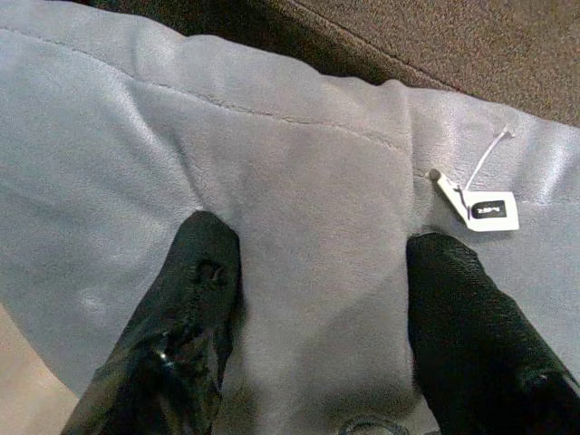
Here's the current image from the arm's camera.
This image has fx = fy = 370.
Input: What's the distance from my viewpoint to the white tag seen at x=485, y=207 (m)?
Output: Approximately 0.096 m
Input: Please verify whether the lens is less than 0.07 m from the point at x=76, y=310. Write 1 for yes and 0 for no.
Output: 0
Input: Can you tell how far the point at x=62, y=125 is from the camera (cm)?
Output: Approximately 9.8 cm
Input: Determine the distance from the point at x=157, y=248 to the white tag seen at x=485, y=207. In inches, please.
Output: Approximately 3.5 in
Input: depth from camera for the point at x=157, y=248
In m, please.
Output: Approximately 0.099 m
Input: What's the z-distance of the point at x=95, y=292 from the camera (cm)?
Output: Approximately 10.3 cm
